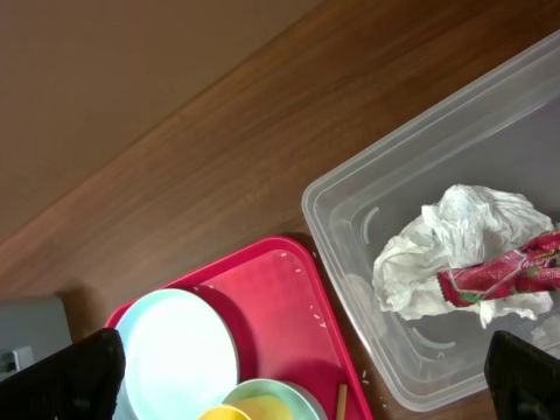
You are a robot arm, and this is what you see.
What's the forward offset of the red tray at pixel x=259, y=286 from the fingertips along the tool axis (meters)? 0.274m in the pointing direction.
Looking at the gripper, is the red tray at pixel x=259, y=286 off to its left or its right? That's left.
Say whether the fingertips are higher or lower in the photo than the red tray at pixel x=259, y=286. The fingertips are lower in the photo.
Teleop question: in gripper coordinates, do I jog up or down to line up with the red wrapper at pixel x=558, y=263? Move down.
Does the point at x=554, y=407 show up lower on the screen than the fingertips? Yes.
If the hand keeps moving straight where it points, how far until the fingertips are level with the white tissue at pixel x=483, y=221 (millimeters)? Around 218mm forward.
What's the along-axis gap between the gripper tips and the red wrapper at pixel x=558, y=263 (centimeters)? 18.1cm in the pointing direction.
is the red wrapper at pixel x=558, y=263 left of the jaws No.
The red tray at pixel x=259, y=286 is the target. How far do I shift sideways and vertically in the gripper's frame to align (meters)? It's 0.052m left and 0.181m down.
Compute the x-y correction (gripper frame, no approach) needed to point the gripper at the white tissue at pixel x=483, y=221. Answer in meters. Move the gripper 0.151m right and 0.072m down.
